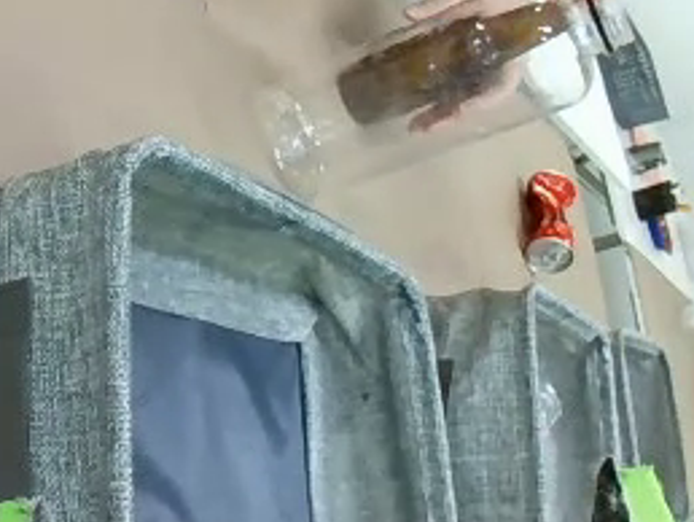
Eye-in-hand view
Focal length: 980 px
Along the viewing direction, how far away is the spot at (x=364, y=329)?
57.9 cm
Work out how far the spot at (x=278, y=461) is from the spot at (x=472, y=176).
51.8 cm
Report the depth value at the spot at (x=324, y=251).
51.0 cm
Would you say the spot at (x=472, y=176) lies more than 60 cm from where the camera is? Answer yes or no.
yes
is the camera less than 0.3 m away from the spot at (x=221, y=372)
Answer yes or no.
no
